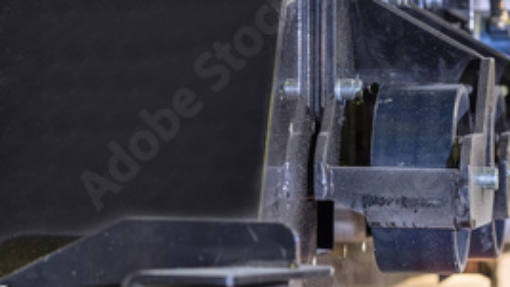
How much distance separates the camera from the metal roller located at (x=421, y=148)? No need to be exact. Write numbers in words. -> one thousand two hundred sixteen millimetres
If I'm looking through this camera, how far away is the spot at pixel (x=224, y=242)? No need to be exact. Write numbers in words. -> one thousand sixty millimetres
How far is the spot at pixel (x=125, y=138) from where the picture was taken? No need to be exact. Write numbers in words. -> one thousand one hundred eighty millimetres
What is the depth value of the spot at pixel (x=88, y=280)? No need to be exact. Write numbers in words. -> one thousand eighty-four millimetres
